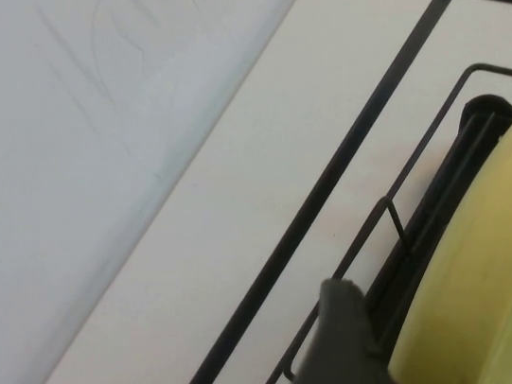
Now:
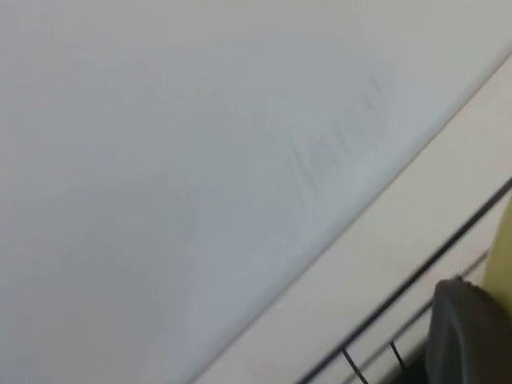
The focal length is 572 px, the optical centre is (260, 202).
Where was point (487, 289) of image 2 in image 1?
on the gripper
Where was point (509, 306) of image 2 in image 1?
on the gripper
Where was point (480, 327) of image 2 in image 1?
on the gripper
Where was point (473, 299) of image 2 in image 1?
on the gripper
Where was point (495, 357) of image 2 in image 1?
on the gripper
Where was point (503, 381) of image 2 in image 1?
on the gripper
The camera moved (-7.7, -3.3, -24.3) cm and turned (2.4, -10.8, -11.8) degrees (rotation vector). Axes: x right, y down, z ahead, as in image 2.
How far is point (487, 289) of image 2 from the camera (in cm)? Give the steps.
Same point in image 1: it moves with the camera, so can't triangulate
Depth by eye ~ 10.7 cm
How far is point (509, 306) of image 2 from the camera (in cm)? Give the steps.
Same point in image 1: it moves with the camera, so can't triangulate
Depth by eye ~ 9.7 cm
